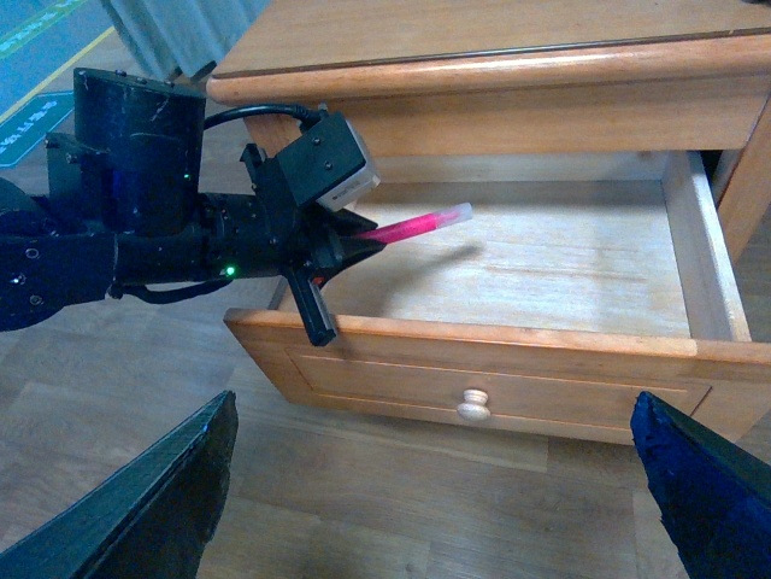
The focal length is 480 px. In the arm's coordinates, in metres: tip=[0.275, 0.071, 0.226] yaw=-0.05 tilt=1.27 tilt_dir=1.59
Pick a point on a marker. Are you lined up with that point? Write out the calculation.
Marker: at (422, 224)
Where the gripper would land if lowered straight down: below the picture
Error right in the picture ≈ -0.014 m
Error up in the picture ≈ 0.275 m
Picture right, in the arm's axes = (cos(yaw), sin(yaw)) = (cos(-0.05), sin(-0.05)) = (0.999, -0.050)
Picture up, in the arm's axes = (-sin(yaw), cos(yaw)) = (0.050, 0.999)
Move = error right * picture right + error up * picture up = -0.014 * (0.999, -0.050) + 0.275 * (0.050, 0.999) = (0.000, 0.275) m
Target = tip + move = (0.275, 0.071) + (0.000, 0.275) = (0.275, 0.346) m
Distance to move = sqrt(0.000^2 + 0.275^2) = 0.275 m
Lined up (within 0.02 m)? 0.275 >= 0.02, so no
